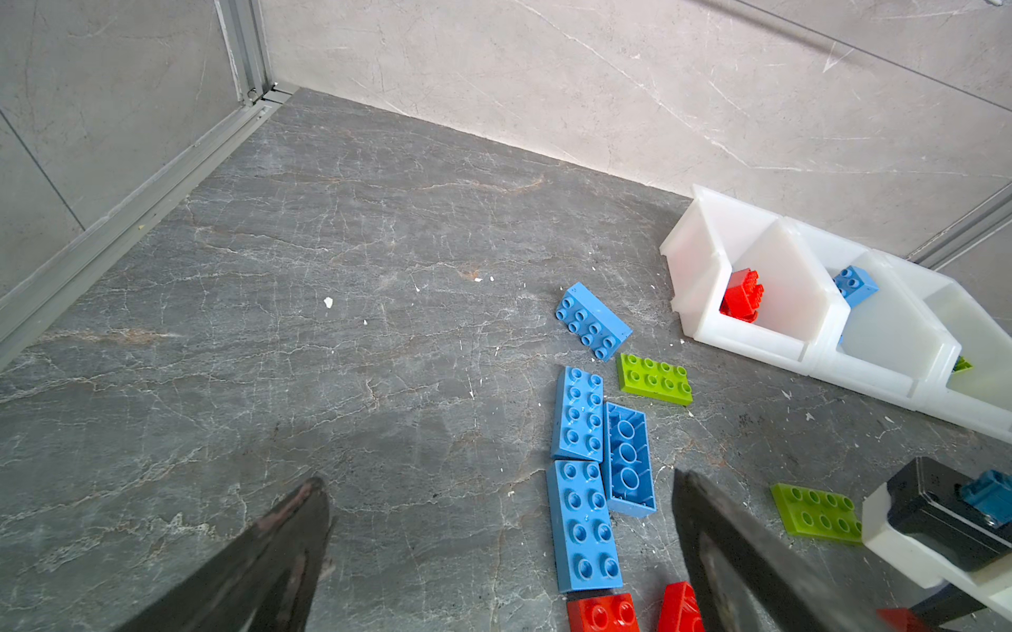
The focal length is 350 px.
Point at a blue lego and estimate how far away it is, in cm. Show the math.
Position in the image: (577, 505)
Opposite edges: (552, 528), (610, 521)
Size in the image = √((610 - 552)² + (528 - 521)²) = 58 px
Actual size ≈ 3.6 cm
Depth = focal length × actual size / size in the image = 350 × 3.6 / 58 = 21.7 cm
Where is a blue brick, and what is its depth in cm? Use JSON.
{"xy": [627, 468], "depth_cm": 23.9}
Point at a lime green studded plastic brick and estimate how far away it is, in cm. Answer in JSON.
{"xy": [648, 378], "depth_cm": 30.7}
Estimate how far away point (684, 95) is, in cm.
50.5
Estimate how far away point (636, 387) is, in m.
0.299
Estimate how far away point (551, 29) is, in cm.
45.6
